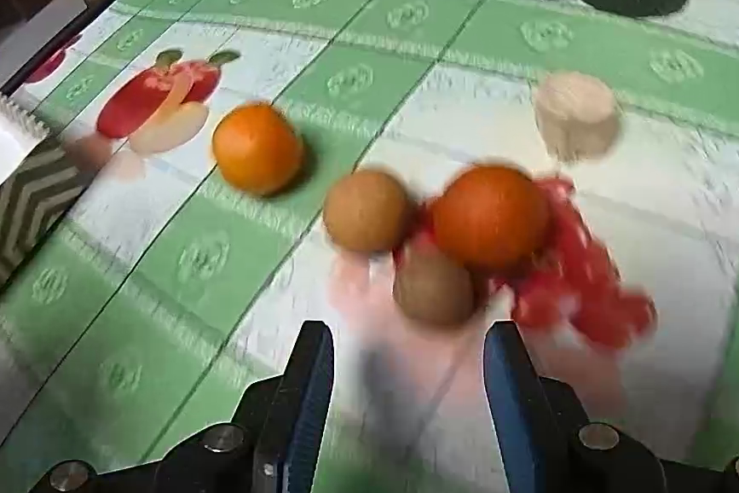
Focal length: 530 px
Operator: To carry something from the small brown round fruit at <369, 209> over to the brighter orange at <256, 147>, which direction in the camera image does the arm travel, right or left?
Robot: left
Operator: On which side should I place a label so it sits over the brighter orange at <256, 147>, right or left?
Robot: left
